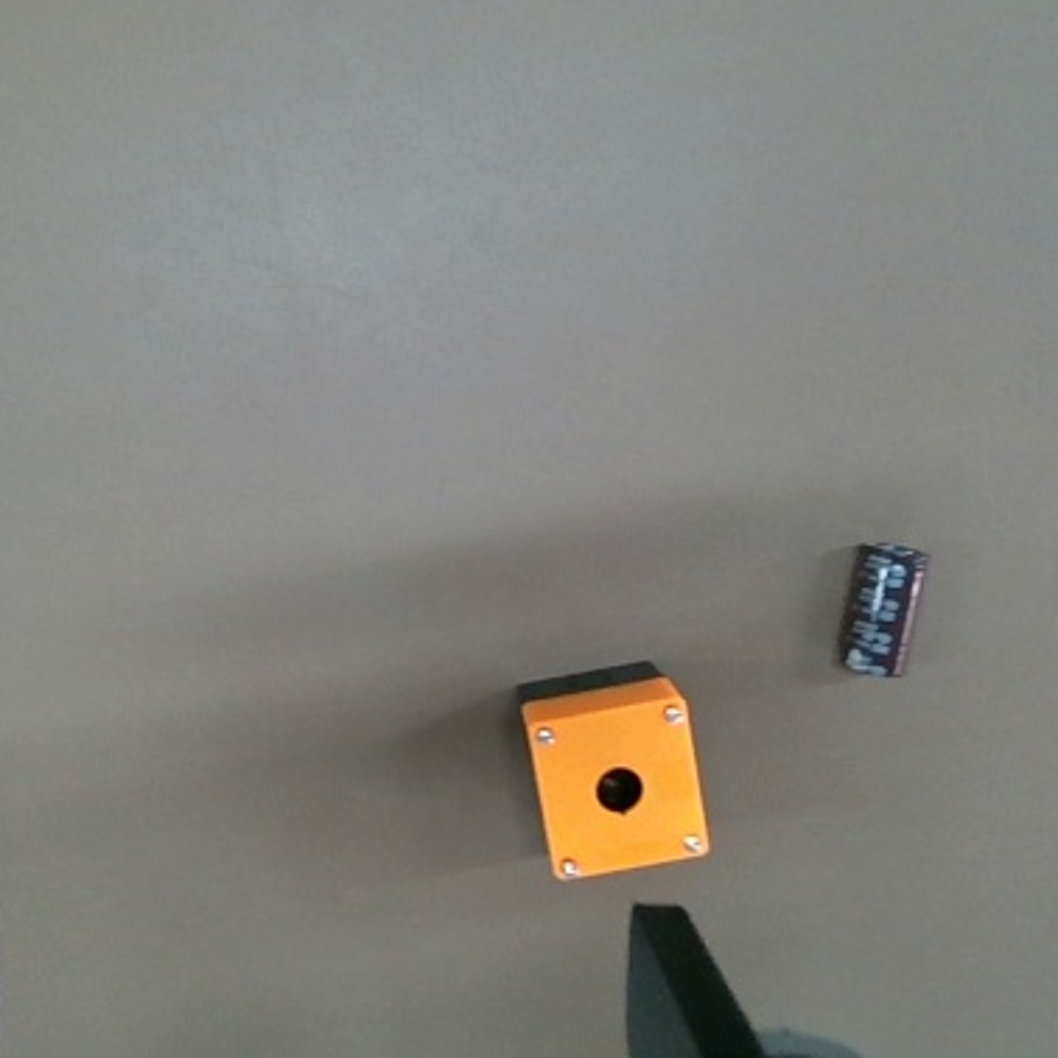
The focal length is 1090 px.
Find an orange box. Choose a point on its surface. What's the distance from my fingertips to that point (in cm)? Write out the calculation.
Where the fingertips would meet: pixel (322, 930), depth ≈ 16.4 cm
Orange box: pixel (614, 754), depth ≈ 49.4 cm
Forward = object depth − fingertip depth = 49.4 − 16.4 = 33.0 cm
Right of the fingertips ≈ 11.1 cm
Down from the fingertips ≈ 4.0 cm
Straight-line distance = √(forward² + right² + down²) = √(33.0² + 11.1² + 4.0²) = 35.0 cm
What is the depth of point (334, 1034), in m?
0.588
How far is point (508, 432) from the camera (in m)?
0.532
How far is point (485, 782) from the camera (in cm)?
56.2
